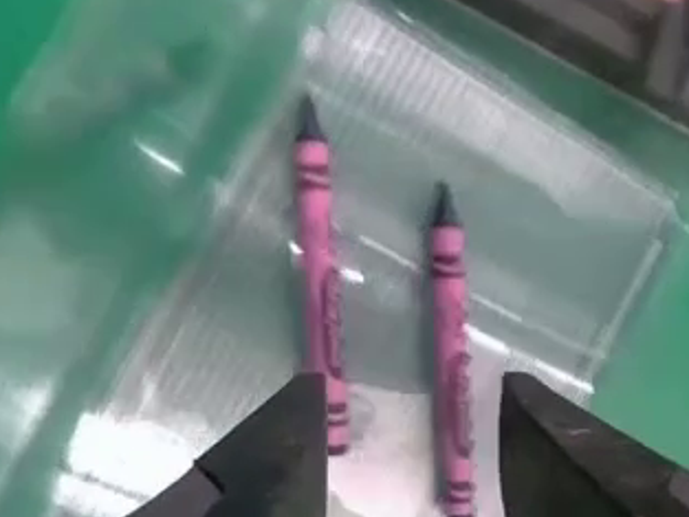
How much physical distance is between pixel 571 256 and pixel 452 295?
0.039m

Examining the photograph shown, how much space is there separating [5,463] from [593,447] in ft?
0.526

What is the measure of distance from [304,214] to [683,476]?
0.437ft

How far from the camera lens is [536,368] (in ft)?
0.669

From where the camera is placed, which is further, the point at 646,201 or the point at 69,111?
the point at 646,201

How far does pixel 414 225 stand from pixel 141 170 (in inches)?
2.92

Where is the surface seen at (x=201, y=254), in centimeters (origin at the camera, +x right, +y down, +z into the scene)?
(-3.8, -0.1, 19.2)

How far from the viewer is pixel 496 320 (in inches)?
7.92

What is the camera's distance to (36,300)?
0.611 feet

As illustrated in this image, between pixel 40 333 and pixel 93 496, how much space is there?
45 millimetres

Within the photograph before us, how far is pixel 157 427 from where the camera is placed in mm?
189

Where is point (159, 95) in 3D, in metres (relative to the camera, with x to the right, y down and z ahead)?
(-0.049, -0.043, 0.192)

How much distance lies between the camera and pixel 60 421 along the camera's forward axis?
0.613ft

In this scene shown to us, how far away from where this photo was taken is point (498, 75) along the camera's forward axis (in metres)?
0.202

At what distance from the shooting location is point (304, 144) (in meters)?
0.193

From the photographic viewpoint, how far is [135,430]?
0.617 feet

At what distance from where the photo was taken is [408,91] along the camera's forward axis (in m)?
0.198

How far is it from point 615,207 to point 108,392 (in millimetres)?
151

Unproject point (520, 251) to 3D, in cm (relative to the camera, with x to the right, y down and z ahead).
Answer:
(5.0, -0.2, 20.3)
